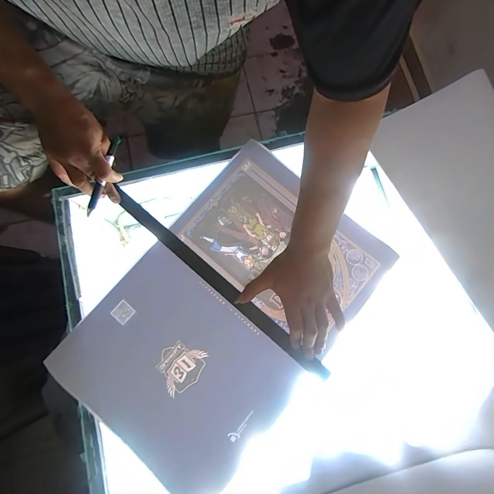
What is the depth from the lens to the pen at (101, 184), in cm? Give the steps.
Opposite edges: (118, 136), (87, 216)
Real size across the view: about 13.4 cm
Size in pixels = sqrt((118 - 87)^2 + (216 - 136)^2) = 86 px
Focal length: about 280 px
Distance = focal length * real size / size in pixels = 280 * 13.4 / 86 = 43.6 cm
